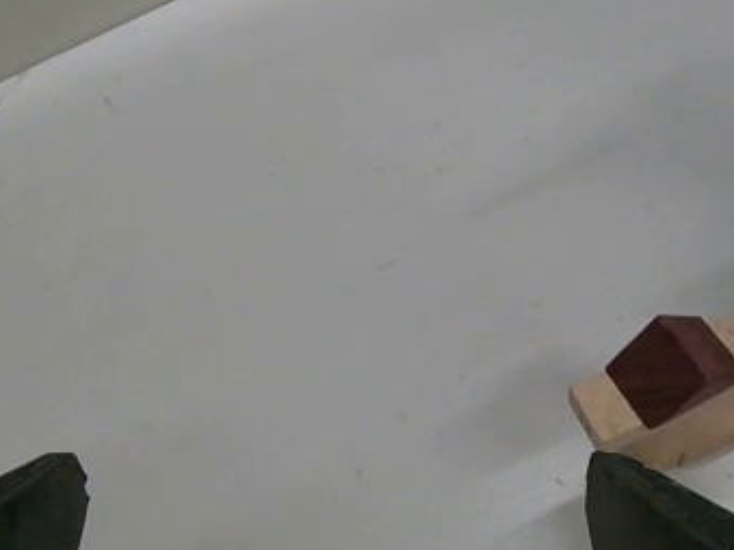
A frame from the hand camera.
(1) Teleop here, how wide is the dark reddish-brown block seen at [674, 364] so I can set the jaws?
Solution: 3.8 cm
